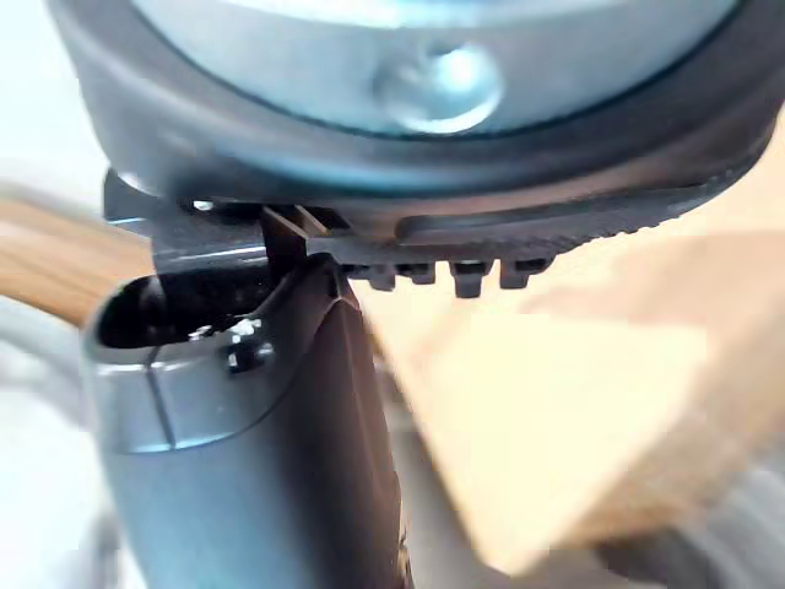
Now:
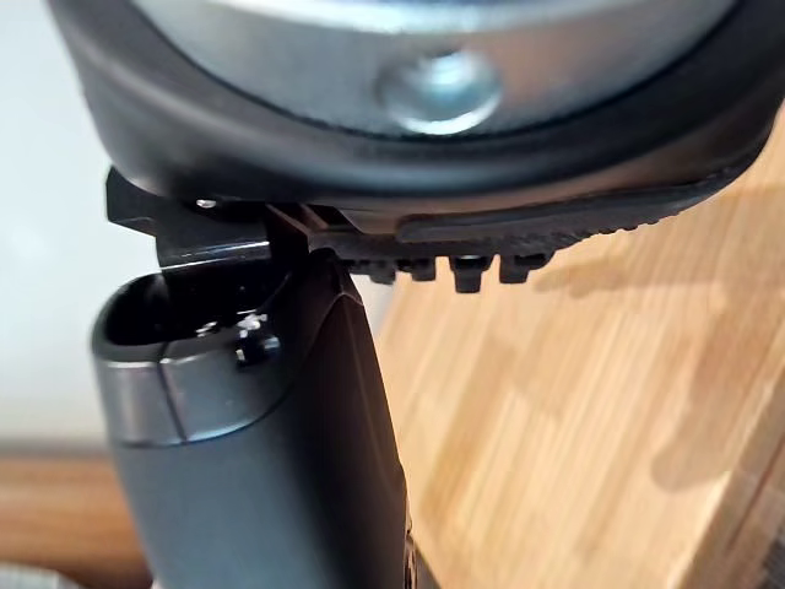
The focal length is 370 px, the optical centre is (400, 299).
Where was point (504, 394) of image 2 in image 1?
hidden
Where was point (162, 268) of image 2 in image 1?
on the gripper
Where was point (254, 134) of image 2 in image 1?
moved
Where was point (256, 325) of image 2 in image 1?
moved
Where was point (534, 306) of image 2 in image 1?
hidden
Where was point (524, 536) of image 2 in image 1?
[428, 380]
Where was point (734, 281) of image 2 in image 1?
hidden
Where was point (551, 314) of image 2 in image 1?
hidden
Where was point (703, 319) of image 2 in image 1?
hidden
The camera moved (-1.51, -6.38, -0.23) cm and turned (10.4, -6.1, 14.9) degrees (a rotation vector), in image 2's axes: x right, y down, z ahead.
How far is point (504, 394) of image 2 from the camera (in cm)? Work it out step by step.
In image 1: hidden, so can't triangulate
Depth by eye: about 27.2 cm
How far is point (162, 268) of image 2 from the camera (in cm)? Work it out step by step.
In image 1: it moves with the camera, so can't triangulate
Depth by eye: about 5.8 cm
